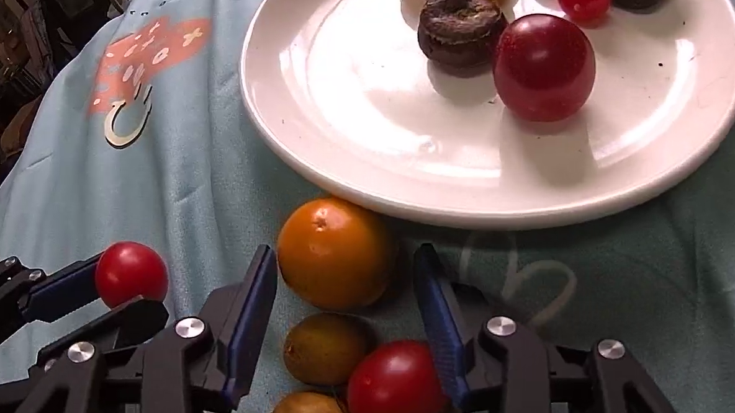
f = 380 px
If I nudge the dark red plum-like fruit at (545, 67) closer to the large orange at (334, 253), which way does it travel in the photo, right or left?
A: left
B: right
A
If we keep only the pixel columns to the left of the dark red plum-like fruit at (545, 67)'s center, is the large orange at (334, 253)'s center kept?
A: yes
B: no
A
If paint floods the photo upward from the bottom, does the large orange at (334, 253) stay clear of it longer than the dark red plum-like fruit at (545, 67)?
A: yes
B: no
B
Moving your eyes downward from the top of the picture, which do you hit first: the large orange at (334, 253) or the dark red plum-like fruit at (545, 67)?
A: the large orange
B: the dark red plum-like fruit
B
